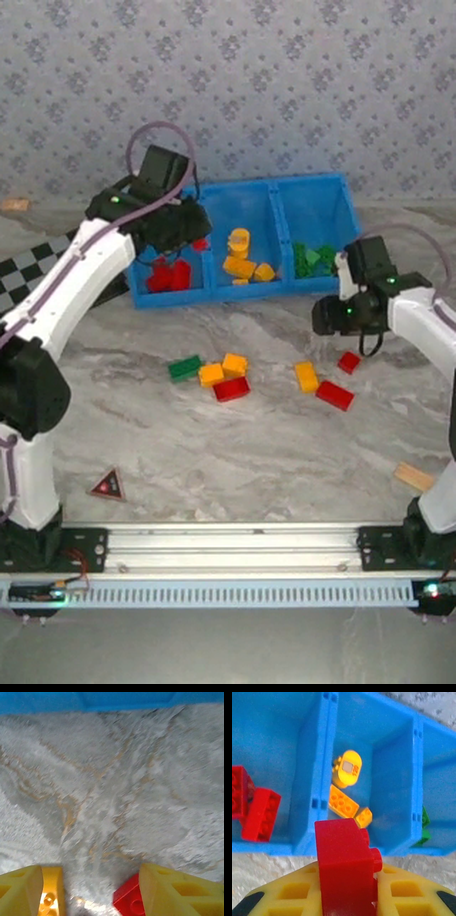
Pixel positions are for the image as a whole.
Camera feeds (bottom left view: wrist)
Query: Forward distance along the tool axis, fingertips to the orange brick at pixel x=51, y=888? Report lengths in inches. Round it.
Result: 2 inches.
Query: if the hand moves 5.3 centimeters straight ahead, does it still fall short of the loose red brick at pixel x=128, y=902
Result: no
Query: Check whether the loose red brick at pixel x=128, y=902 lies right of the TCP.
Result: yes
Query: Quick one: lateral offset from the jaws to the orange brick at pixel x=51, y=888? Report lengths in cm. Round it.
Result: That's 4 centimeters left.
